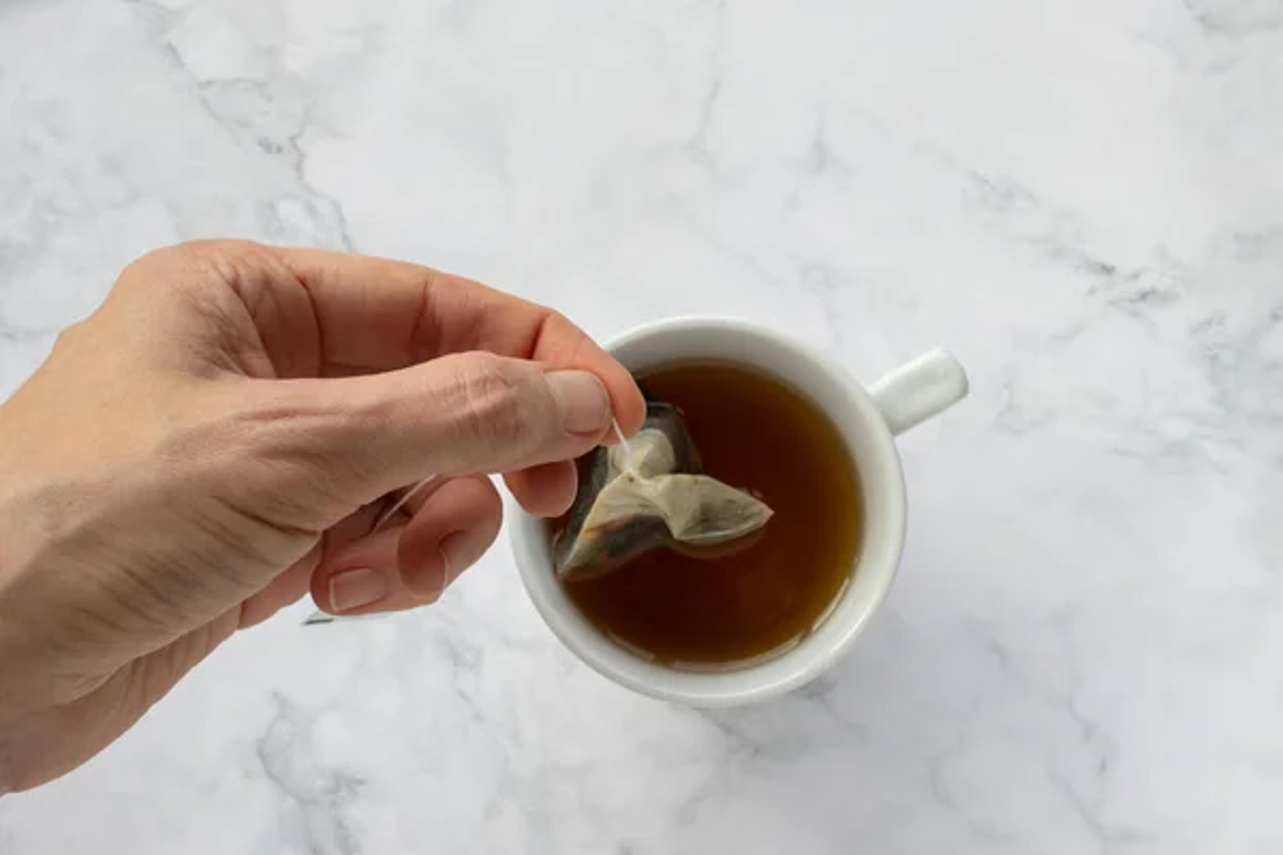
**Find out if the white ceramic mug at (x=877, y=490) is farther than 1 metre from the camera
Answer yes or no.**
no

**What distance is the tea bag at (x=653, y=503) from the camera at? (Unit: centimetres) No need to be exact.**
Roughly 45 centimetres from the viewpoint.

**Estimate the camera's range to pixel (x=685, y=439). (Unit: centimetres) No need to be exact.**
Roughly 47 centimetres from the viewpoint.

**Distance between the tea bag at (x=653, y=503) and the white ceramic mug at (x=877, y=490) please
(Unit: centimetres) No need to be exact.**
I'd say 5 centimetres.

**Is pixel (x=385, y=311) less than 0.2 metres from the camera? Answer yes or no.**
no

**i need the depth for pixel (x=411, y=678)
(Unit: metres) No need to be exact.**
It's 0.49 metres away.

